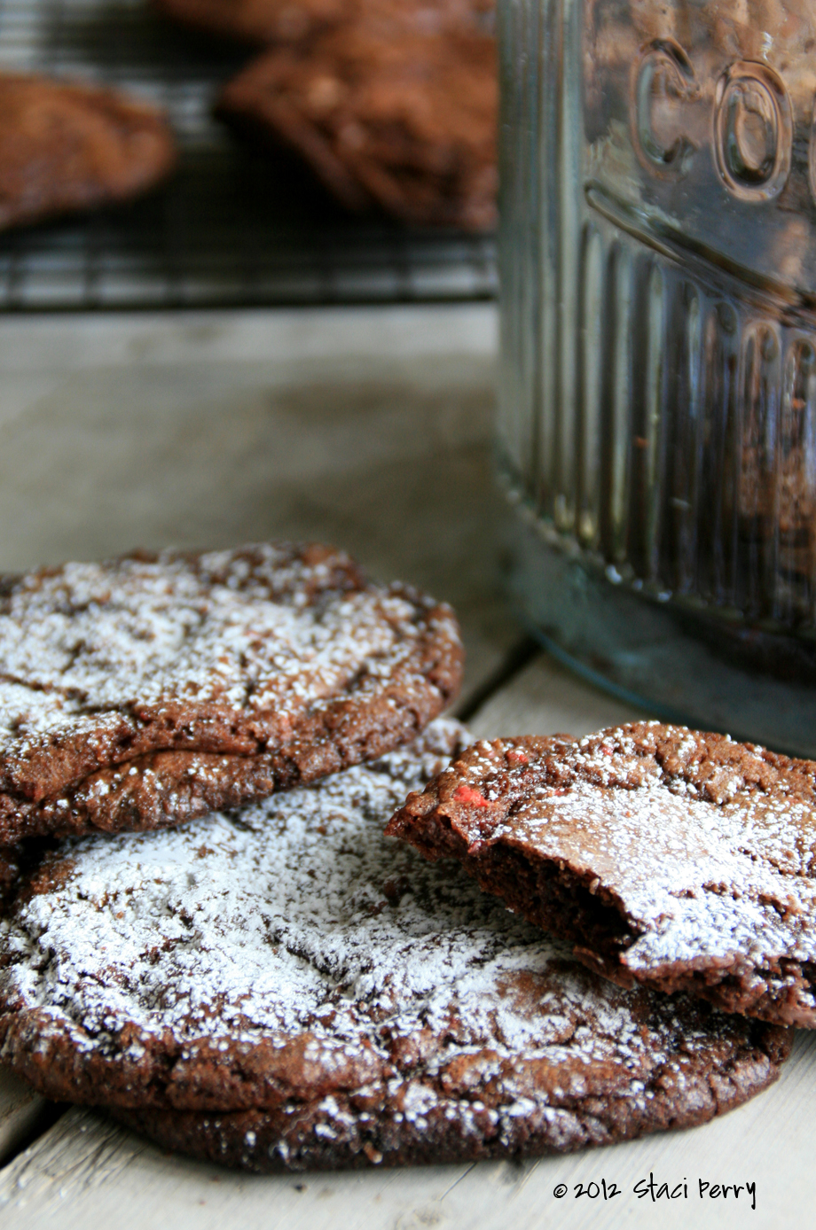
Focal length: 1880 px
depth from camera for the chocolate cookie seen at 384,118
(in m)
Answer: 0.531m or so.
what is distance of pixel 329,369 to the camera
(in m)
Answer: Looks like 0.488m.
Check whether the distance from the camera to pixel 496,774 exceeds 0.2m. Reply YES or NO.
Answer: YES
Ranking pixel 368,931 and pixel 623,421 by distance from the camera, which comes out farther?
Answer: Pixel 623,421, by depth.
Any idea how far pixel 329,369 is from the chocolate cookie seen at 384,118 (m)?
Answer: I get 0.089m.
